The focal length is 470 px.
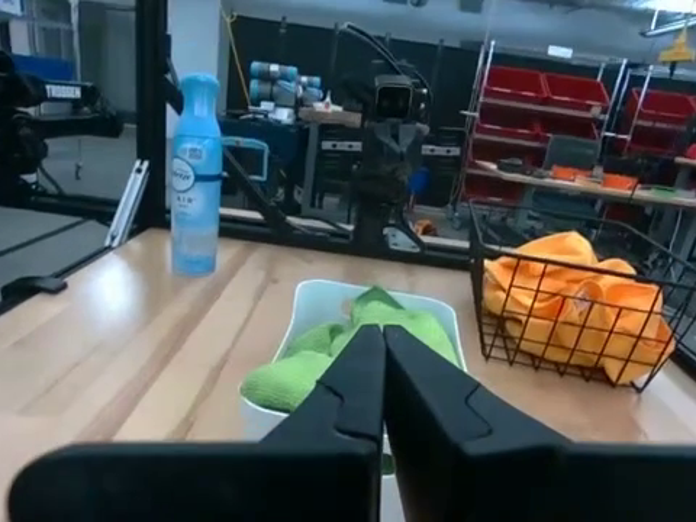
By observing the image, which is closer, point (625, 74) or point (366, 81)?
point (366, 81)

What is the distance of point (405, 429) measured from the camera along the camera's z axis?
8.2 centimetres

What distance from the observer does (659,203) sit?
2.838 m

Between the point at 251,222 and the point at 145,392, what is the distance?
18.08 inches

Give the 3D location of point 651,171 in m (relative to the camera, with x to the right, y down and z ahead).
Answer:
(2.236, -0.656, 3.475)

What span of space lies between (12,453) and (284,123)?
7.949 ft

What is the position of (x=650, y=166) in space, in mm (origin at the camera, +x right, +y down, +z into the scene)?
(2200, -691, 3435)

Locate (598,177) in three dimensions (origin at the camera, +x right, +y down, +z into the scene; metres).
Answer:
(1.559, -0.520, 2.943)

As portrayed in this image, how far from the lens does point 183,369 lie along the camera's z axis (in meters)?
0.404

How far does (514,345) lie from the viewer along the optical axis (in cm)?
52.4

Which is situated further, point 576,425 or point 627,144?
point 627,144

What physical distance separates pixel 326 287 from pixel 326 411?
35.5cm

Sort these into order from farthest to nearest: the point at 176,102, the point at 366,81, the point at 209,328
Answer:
the point at 176,102
the point at 366,81
the point at 209,328

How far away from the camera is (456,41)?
413.4 cm

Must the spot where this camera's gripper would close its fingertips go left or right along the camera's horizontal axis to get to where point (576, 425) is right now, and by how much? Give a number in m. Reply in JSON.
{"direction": "right", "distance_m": 0.187}

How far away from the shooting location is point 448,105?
412.1 centimetres

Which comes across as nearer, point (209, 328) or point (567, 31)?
point (209, 328)

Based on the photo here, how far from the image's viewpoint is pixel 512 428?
0.205 ft

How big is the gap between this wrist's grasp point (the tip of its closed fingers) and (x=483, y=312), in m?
0.510

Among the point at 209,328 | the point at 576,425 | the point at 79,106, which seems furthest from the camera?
the point at 79,106

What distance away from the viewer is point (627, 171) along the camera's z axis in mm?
3301

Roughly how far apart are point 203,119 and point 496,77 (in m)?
3.782

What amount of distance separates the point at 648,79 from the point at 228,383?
476.2 cm

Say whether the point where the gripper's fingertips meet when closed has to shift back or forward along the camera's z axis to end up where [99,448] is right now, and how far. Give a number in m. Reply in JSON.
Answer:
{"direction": "back", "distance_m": 0.075}

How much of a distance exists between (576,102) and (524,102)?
391mm

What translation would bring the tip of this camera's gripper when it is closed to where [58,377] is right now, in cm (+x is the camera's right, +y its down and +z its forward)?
(-24.1, 7.5, 25.9)

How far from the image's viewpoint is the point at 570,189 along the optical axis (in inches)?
112.88
